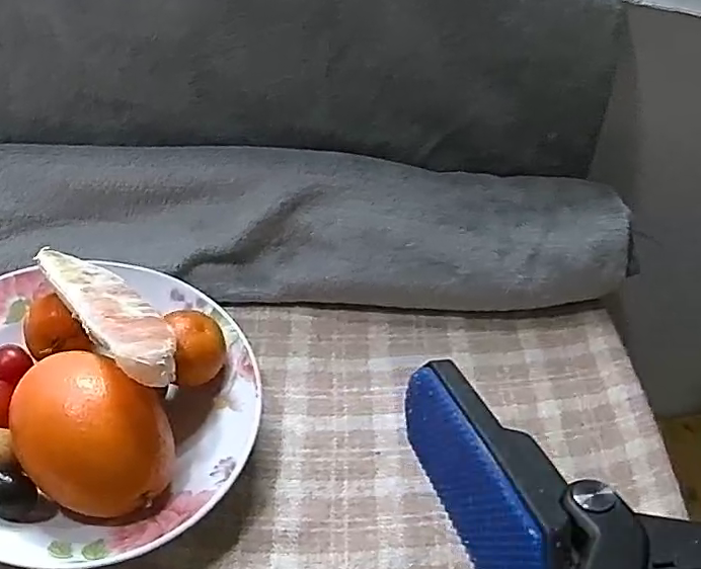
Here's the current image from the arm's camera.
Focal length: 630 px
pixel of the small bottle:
No small bottle in view
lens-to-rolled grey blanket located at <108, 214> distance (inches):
13
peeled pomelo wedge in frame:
Yes
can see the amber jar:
No
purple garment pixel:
Not in view
